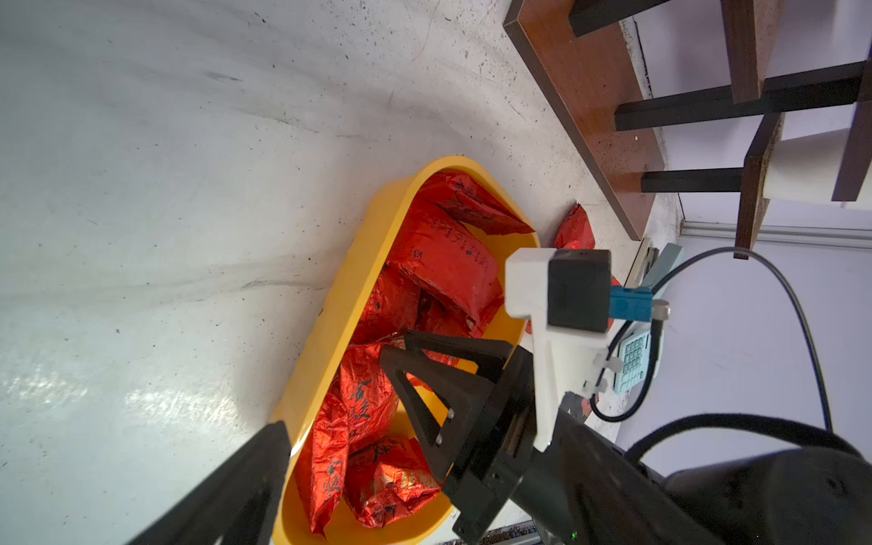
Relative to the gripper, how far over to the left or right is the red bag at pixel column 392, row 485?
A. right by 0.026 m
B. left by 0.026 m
B.

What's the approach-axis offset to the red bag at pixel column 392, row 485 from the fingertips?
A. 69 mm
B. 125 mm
A.

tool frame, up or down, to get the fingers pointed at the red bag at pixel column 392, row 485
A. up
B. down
B.

